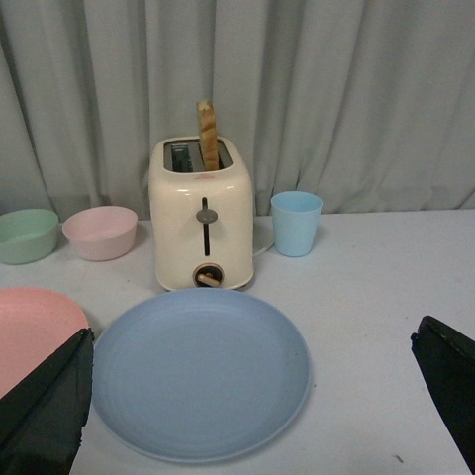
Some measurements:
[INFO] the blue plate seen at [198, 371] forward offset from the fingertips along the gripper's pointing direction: 0.219 m.
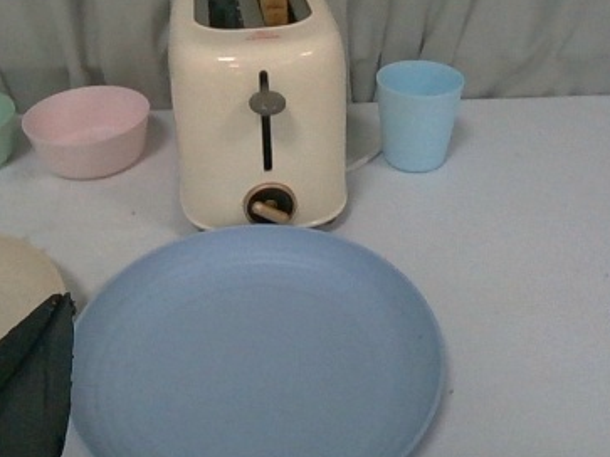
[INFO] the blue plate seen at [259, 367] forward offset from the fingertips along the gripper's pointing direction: 0.218 m.
